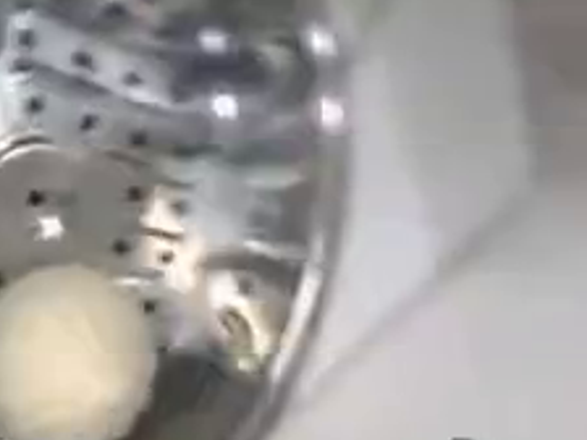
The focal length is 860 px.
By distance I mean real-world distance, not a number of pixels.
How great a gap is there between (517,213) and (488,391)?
25.8cm

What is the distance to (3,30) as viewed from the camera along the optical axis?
316 mm

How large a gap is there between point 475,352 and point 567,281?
0.342 feet

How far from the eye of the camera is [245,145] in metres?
0.37

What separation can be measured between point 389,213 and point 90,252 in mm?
383

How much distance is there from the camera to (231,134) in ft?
1.25

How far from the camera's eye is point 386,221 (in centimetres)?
69.5

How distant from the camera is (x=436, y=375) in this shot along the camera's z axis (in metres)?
0.63

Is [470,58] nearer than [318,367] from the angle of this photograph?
No

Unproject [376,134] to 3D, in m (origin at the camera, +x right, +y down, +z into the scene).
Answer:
(0.063, -0.065, 0.675)

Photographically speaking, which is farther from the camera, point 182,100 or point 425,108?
point 425,108

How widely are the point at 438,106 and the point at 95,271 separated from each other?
17.89 inches

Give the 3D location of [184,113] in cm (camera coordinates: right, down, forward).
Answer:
(-4.8, -4.6, 37.3)

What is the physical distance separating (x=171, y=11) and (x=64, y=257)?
0.11 m

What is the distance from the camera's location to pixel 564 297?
0.67 meters

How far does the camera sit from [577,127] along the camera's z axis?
0.94 meters

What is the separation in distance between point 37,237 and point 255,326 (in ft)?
0.30

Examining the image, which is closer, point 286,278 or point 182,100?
point 286,278

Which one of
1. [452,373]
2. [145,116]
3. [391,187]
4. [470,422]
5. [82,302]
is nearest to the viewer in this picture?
[82,302]

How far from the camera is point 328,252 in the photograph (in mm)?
338

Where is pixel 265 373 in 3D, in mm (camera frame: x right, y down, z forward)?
(-11, 59, 328)

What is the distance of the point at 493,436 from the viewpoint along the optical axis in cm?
55.4

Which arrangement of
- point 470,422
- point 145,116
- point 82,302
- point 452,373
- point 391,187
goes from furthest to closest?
point 391,187, point 452,373, point 470,422, point 145,116, point 82,302
